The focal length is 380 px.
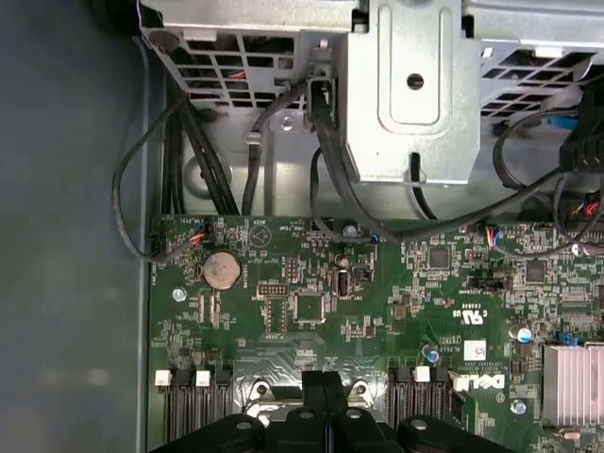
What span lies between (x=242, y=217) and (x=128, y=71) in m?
0.091

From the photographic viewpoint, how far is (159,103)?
20.5cm

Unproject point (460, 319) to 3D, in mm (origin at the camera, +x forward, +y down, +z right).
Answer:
(214, 51, 92)

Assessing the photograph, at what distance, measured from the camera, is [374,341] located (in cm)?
21.2

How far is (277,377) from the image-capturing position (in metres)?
0.209

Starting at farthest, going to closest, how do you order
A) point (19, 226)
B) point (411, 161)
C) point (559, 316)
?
point (559, 316) > point (411, 161) > point (19, 226)

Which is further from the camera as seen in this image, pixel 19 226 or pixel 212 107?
pixel 212 107

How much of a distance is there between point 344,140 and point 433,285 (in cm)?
12.0

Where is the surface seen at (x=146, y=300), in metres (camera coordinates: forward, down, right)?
(0.204, 0.038, -0.084)

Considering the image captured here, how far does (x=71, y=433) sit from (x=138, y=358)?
63mm

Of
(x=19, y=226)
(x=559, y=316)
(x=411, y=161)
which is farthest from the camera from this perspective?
(x=559, y=316)

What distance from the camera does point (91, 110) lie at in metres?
0.144

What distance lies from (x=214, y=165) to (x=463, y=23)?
0.465 feet

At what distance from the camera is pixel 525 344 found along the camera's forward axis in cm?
21.1

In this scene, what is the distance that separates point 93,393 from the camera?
0.497ft

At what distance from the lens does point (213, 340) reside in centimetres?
20.7

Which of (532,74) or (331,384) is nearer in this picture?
(331,384)

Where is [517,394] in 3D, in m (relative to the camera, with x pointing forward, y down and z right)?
(0.216, 0.096, 0.127)

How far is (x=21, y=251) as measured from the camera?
0.106m

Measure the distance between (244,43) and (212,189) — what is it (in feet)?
0.306

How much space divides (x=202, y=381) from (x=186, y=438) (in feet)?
0.335

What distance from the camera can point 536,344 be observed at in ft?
0.710
